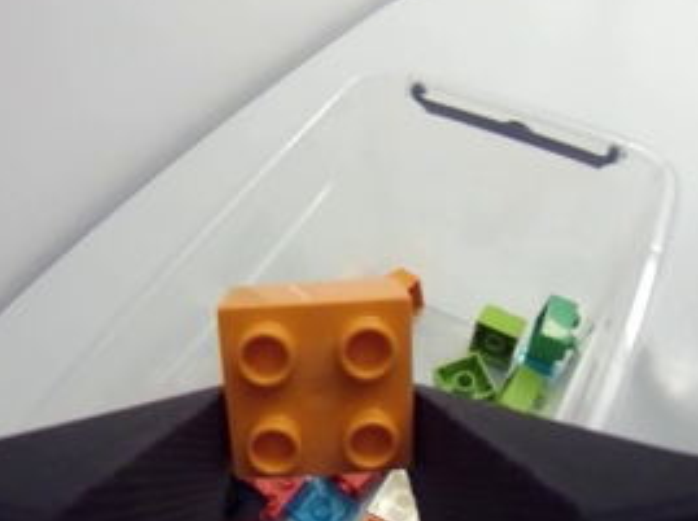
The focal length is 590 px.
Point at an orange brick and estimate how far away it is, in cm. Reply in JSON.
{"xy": [320, 369], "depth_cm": 10.0}
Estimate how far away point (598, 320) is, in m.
0.278
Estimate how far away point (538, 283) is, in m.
0.356
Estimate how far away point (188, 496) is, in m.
0.078
